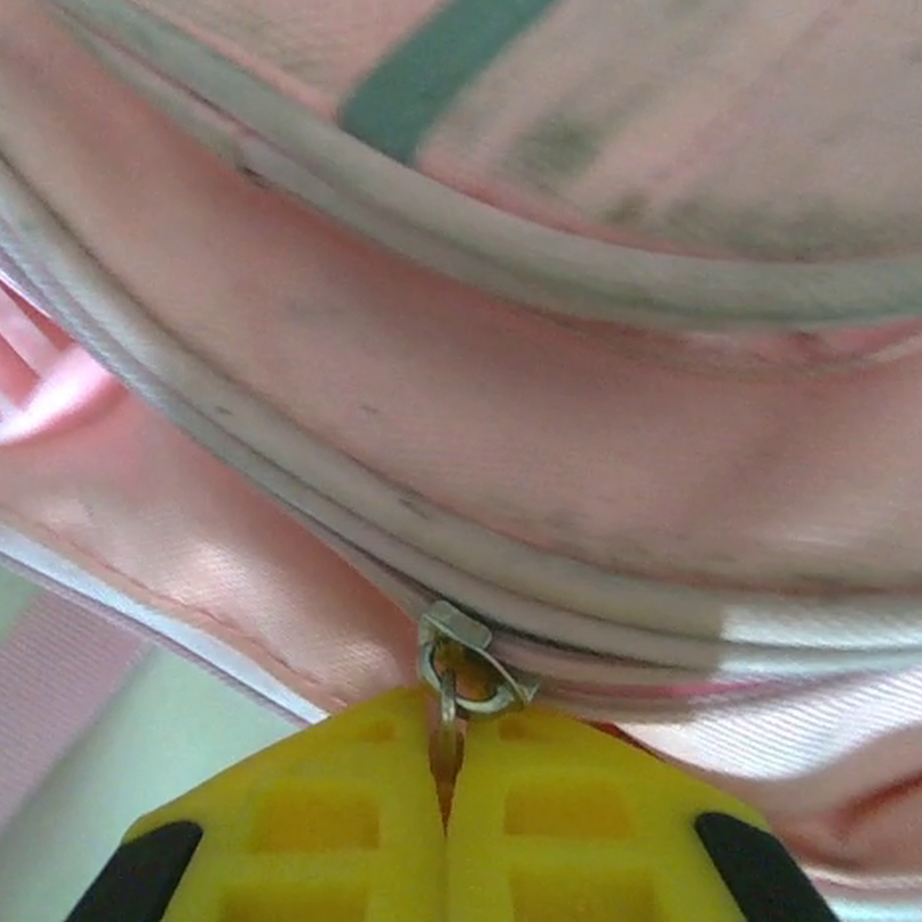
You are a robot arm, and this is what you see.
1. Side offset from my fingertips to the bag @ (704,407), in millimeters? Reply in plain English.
Relative to the jaws, the side-to-side position of the bag @ (704,407) is 26 millimeters right.
